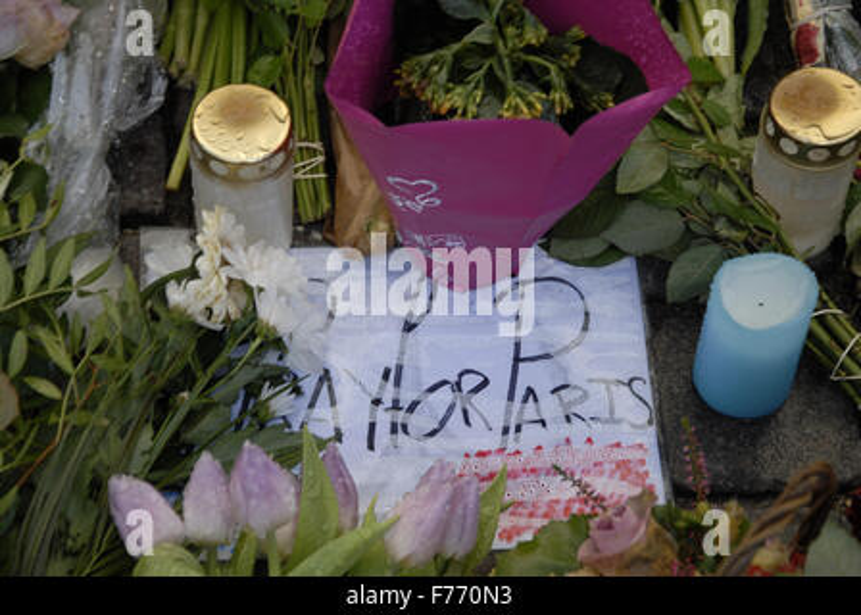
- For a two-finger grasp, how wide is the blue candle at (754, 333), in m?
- 0.059 m
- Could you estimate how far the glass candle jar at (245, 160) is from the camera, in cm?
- 108.5 cm
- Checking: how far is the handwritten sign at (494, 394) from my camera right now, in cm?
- 112.6 cm
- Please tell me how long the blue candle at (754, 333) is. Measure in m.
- 0.098 m
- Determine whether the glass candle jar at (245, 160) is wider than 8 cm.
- no
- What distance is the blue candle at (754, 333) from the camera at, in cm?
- 104.2 cm
